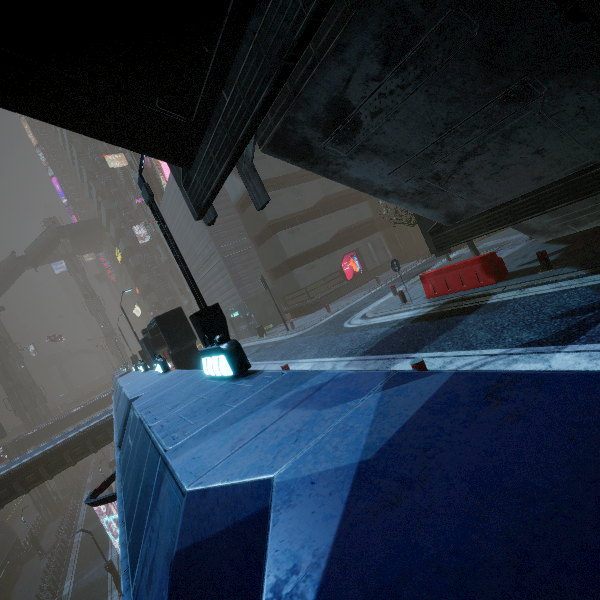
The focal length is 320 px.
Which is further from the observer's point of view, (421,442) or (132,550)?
(132,550)

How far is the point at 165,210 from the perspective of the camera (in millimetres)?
31104

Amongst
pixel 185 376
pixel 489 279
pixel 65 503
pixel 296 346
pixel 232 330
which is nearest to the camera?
pixel 185 376

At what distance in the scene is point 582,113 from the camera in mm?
5276

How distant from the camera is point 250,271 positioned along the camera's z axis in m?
26.3

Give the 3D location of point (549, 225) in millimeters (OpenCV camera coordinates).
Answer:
(8412, -2510, 10845)

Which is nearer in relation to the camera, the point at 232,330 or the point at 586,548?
the point at 586,548

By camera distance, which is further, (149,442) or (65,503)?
(65,503)

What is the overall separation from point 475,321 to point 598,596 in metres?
8.06

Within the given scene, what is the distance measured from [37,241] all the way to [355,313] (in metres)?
56.8

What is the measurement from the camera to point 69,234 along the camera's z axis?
52.1 meters

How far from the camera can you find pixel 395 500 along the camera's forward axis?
3.12 ft

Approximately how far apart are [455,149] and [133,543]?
7.44m

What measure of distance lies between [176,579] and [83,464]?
77.2 m

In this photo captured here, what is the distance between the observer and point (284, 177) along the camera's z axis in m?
25.5

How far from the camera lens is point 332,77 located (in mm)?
4793

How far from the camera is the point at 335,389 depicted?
2.00 m

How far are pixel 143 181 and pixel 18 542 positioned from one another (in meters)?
51.4

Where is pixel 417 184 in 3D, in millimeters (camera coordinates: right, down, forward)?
(2672, -2628, 7316)

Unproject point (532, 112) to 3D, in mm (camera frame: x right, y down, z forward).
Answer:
(3814, -3076, 5288)

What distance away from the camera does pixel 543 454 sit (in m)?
0.87

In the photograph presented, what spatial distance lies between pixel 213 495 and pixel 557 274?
31.6 feet

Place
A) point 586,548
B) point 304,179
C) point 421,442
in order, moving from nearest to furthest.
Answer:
point 586,548 → point 421,442 → point 304,179
